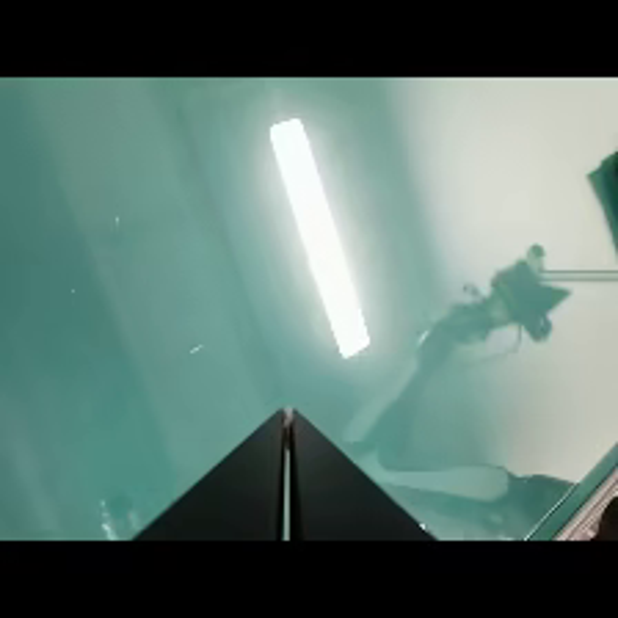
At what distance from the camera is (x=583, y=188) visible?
0.697m

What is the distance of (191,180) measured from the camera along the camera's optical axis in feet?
1.405

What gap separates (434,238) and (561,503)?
33.8cm

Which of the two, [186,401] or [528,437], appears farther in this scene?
[528,437]

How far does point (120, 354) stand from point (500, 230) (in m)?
0.384

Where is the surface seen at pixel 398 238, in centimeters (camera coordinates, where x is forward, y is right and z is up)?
(54.1, 9.0, 6.6)

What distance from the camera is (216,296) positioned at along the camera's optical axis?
1.455 ft

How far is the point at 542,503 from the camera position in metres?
0.677

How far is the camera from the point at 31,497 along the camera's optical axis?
379 mm

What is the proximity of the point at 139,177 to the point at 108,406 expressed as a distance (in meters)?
0.142

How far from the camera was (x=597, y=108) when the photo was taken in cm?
70.9

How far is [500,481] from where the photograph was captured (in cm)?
63.6

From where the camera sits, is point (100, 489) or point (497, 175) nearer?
point (100, 489)

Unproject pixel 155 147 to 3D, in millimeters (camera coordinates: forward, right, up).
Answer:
(413, -82, 107)

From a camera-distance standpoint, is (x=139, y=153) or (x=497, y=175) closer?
(x=139, y=153)

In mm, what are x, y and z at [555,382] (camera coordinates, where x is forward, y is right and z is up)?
(683, 276, -64)

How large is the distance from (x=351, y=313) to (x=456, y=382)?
14.0 centimetres

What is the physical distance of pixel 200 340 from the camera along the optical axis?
17.25 inches

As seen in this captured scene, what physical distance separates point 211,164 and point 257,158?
3.8 centimetres

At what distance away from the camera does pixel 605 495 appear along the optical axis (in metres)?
0.741

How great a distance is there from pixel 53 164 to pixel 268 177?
14.9 centimetres
